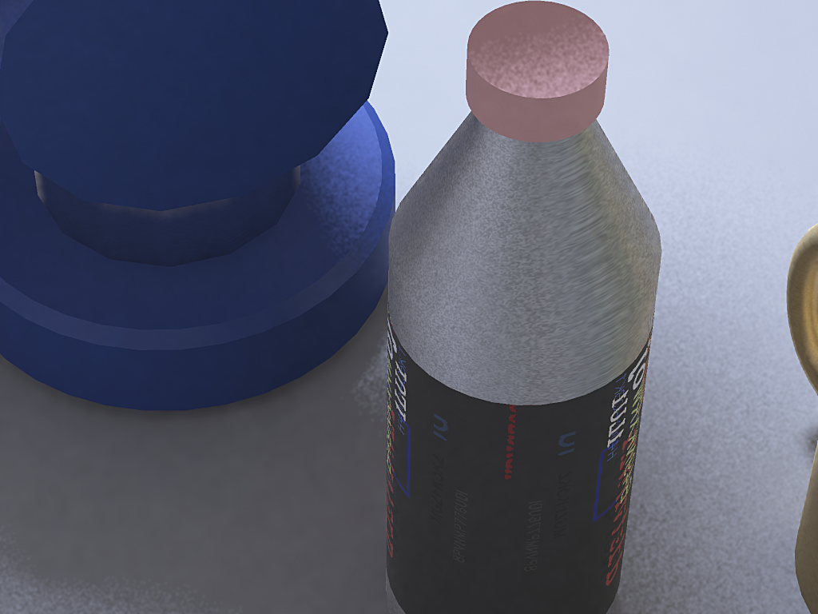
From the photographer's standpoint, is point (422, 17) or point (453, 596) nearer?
point (453, 596)

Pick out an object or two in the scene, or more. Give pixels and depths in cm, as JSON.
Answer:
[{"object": "bottle", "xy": [518, 336], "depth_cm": 55.6}]

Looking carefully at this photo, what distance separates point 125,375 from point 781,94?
0.793 feet

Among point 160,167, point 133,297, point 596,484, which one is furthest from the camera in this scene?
point 133,297

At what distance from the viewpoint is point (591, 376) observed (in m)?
0.57

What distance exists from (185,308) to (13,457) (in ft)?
0.21

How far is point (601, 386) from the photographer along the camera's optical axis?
1.890 feet

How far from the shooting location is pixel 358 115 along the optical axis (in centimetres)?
75.4

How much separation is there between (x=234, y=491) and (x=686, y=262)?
0.16 m

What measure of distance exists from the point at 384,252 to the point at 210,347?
67 mm

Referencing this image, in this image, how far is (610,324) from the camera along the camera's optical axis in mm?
561

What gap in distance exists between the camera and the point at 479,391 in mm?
571

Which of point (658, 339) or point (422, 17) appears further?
point (422, 17)

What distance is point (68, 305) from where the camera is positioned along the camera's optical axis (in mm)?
704

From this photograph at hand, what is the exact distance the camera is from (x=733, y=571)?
0.69 m

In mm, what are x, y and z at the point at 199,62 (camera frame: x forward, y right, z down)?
(635, -53, -62)

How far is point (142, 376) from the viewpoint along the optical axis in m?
0.71

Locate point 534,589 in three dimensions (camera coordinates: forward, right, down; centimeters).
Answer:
(62.9, 3.1, 7.1)
